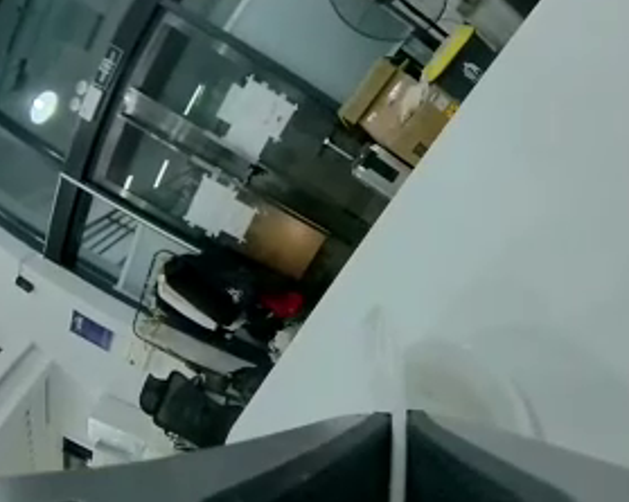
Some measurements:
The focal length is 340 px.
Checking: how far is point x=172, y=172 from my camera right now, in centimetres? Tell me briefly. The distance from the camera to point x=172, y=172 is 299.3 centimetres.
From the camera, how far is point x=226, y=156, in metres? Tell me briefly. The range from the camera to point x=226, y=156 is 2.918 metres.
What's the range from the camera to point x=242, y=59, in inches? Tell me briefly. Point x=242, y=59 is at a depth of 102.3 inches.
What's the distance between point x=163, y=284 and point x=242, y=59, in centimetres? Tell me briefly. The direct distance between point x=163, y=284 and point x=242, y=59 works out to 186.4 centimetres.
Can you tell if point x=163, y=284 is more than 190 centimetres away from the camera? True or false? True
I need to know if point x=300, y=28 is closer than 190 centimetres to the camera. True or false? False
